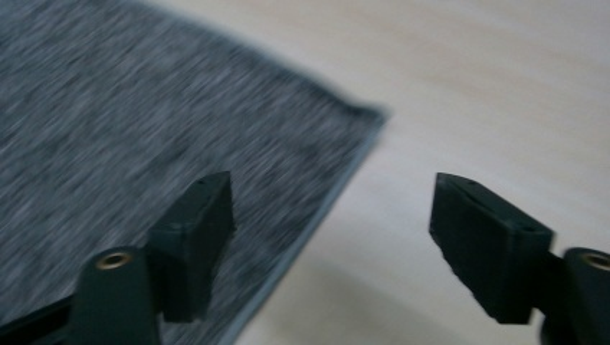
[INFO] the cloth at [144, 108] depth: 18.7 centimetres
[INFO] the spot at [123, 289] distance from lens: 5.6 centimetres
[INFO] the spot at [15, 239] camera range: 15.4 centimetres
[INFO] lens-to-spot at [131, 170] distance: 17.0 centimetres
